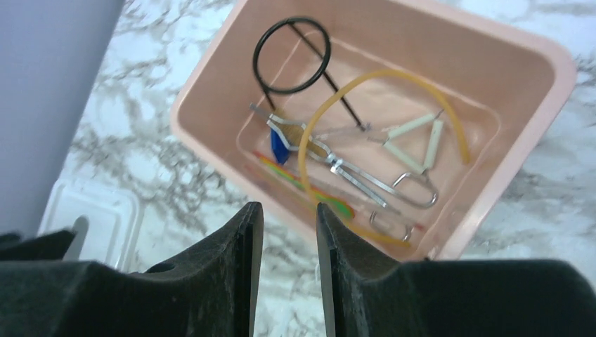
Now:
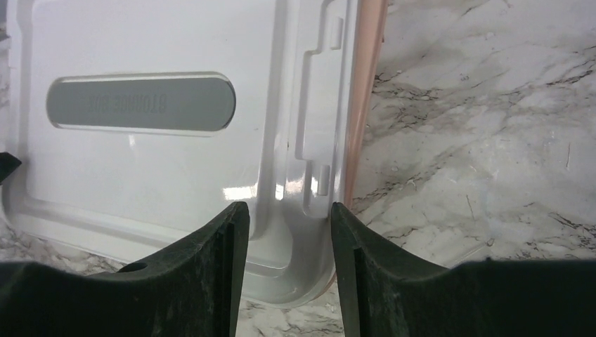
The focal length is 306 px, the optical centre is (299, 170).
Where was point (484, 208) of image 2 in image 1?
hidden
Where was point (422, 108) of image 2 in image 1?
[520, 187]
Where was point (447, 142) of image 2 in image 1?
[532, 224]
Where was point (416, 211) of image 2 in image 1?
hidden
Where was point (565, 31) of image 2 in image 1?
out of view
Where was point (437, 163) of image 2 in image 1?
[516, 237]
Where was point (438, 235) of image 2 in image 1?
hidden
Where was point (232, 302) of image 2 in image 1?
on the gripper
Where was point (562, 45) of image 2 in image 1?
out of view
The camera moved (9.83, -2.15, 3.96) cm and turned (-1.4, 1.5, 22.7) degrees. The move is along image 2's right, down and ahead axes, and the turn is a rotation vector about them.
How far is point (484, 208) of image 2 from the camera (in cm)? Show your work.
Match in image 1: hidden, so can't triangulate
Depth by eye ≈ 26.6 cm
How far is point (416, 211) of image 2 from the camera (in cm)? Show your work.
Match in image 1: hidden, so can't triangulate
Depth by eye ≈ 28.6 cm
